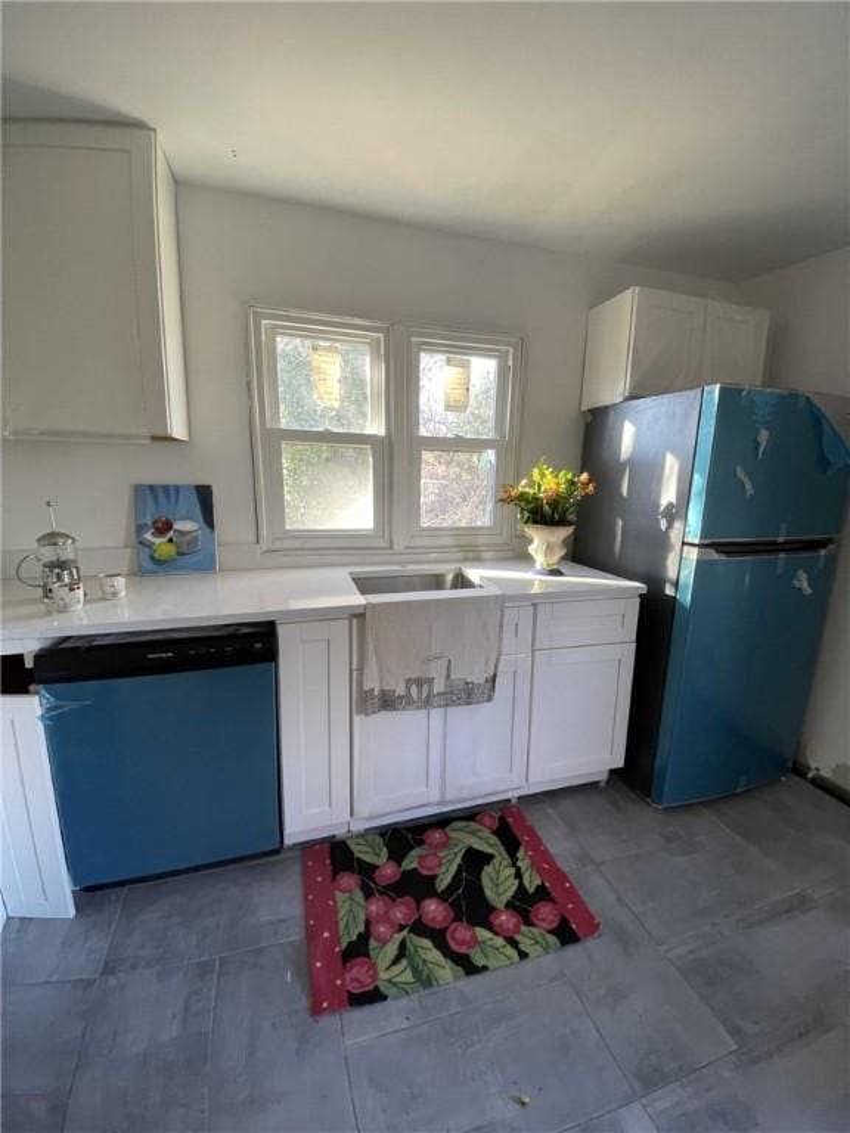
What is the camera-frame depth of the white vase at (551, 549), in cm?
208.4
